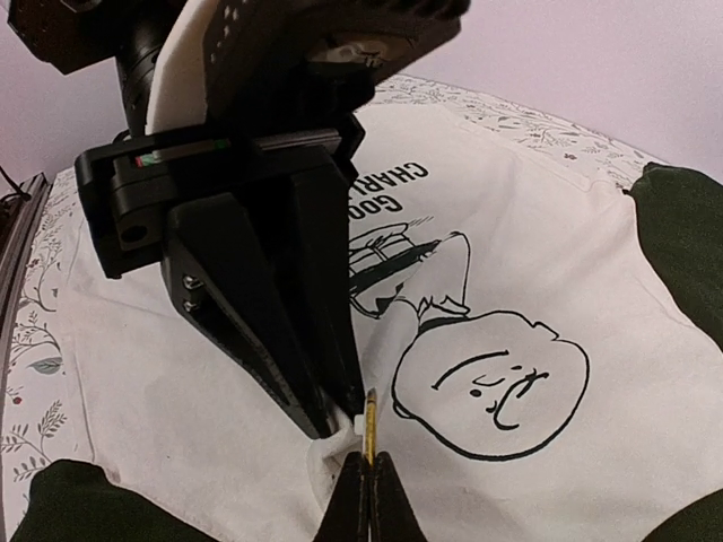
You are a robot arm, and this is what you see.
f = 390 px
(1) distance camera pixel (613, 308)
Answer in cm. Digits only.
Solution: 19.9
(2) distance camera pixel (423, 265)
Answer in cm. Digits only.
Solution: 24.3
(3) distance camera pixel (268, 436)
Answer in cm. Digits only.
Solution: 15.5
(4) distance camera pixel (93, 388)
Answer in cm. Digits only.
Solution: 17.3
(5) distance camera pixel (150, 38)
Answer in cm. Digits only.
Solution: 12.5
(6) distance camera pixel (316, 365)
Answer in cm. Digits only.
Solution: 11.6
